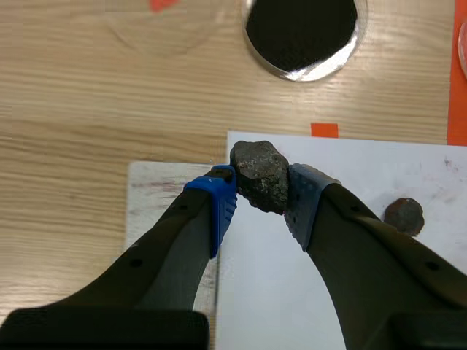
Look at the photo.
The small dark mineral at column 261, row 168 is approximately 2.4cm in width.
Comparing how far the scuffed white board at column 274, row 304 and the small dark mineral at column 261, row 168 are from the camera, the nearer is the small dark mineral.
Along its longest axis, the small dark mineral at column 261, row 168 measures 3.6cm.
